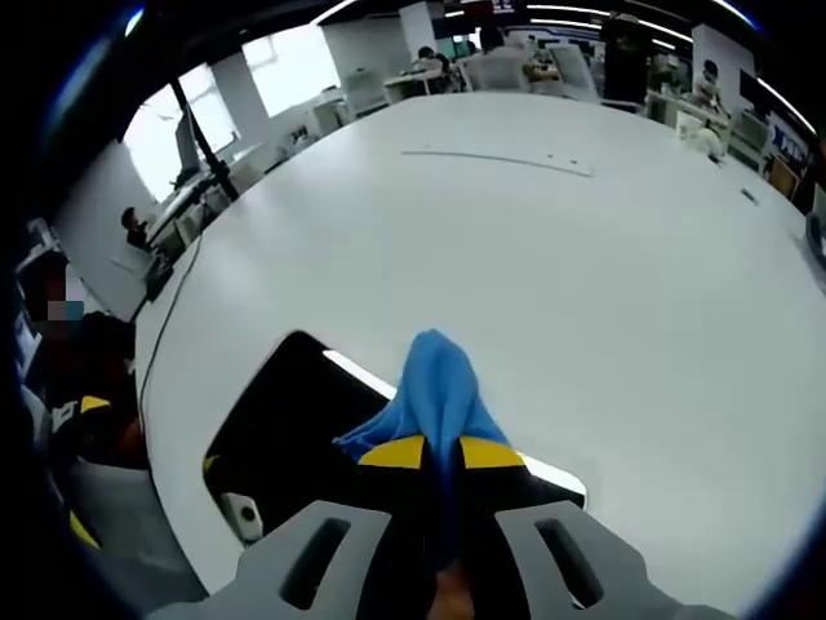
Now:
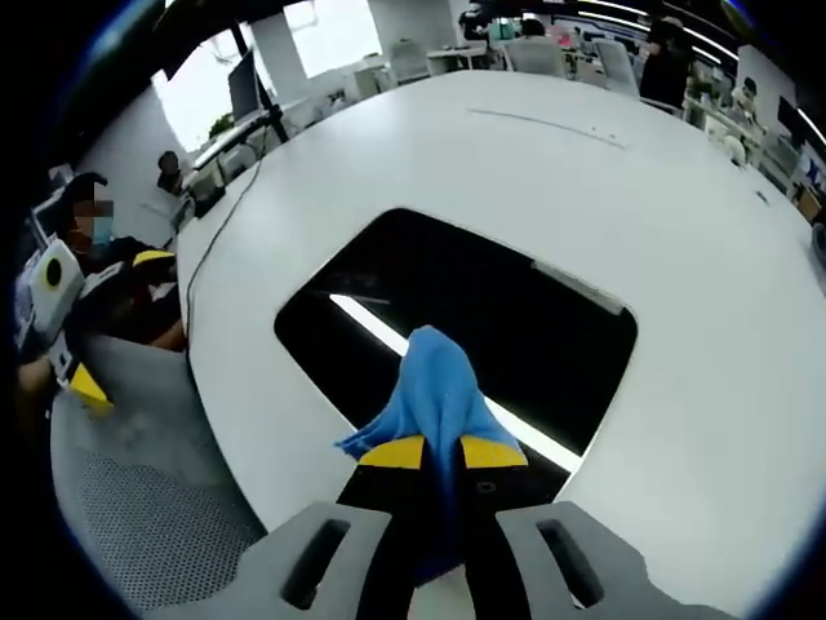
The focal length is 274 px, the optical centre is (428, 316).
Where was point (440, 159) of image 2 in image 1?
[359, 240]
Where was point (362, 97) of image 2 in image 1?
[323, 133]
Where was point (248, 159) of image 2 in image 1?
[216, 207]
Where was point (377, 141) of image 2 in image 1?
[302, 212]
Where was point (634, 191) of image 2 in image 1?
[608, 250]
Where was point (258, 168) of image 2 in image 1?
[201, 243]
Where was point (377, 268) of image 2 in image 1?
[280, 425]
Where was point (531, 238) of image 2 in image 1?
hidden
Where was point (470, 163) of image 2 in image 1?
[391, 244]
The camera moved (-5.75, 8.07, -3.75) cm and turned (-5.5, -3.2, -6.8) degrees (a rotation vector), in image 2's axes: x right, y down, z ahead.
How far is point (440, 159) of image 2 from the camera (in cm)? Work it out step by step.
Same point in image 1: (359, 240)
Lens distortion: too large to triangulate
Depth ~ 28.4 cm
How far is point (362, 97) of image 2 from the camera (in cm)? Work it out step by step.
Same point in image 1: (323, 133)
Lens distortion: too large to triangulate
Depth ~ 318.1 cm
